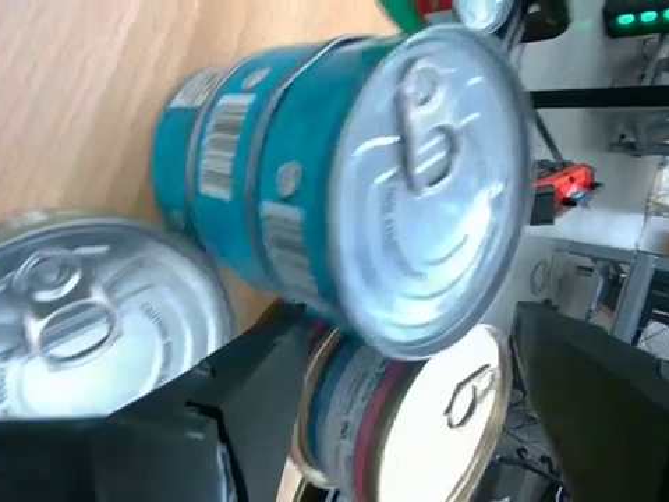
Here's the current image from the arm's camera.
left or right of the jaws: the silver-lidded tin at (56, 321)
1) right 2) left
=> 2
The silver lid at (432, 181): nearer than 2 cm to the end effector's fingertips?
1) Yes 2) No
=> 2
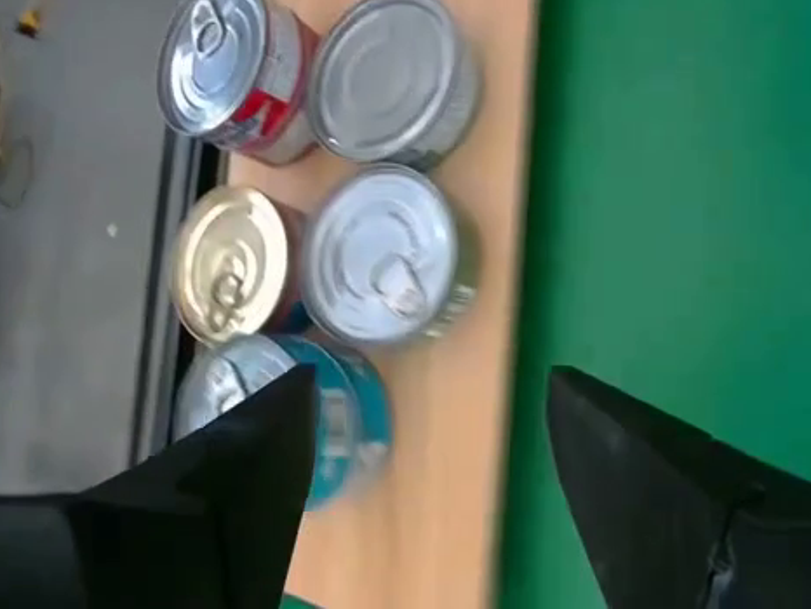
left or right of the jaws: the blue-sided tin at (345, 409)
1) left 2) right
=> 1
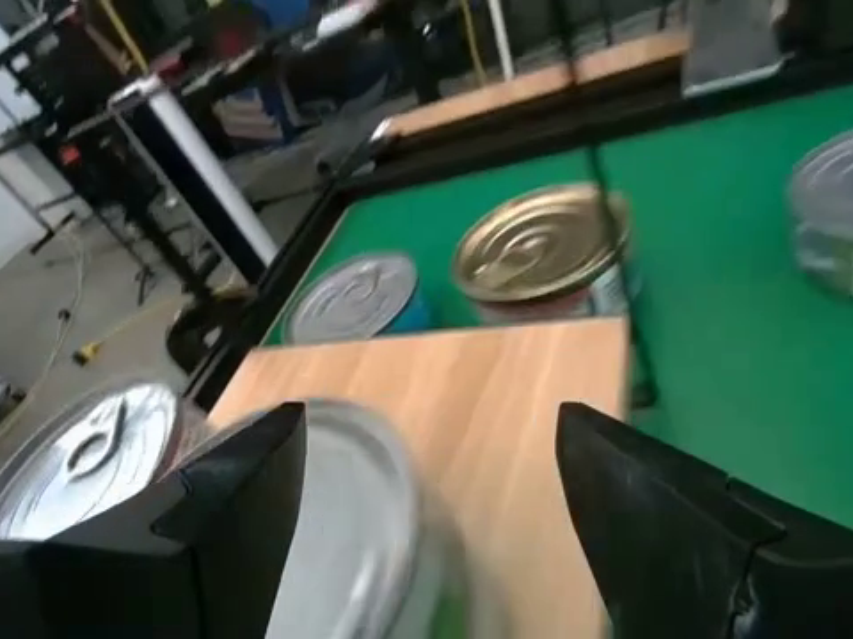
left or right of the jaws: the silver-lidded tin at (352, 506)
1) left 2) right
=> 1
